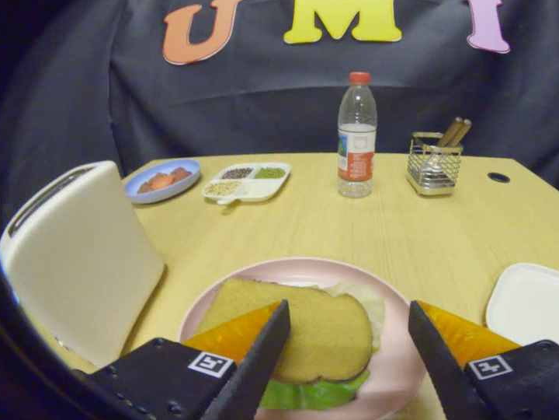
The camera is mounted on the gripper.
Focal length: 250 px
> Is the gap between the camera and the pink plate at (394, 369) smaller than 4 inches? Write 1 for yes and 0 for no.
0
> How far is the table at (401, 230) from me, looking through this camera (inches)?
Its depth is about 12.9 inches.
> Of pixel (258, 75) and pixel (359, 155), which is a longer way from the camera?
It would be pixel (258, 75).
> Pixel (260, 179) — depth (inches)?
It's about 19.5 inches away.
> From where this photo was taken, how far away is pixel (276, 53) (inches)?
Looks like 24.5 inches.
> Report the depth value at pixel (505, 155). (Unit: inches)
Looks like 22.8 inches.
> Find the depth of pixel (486, 89). (Unit: inches)
It's 19.5 inches away.
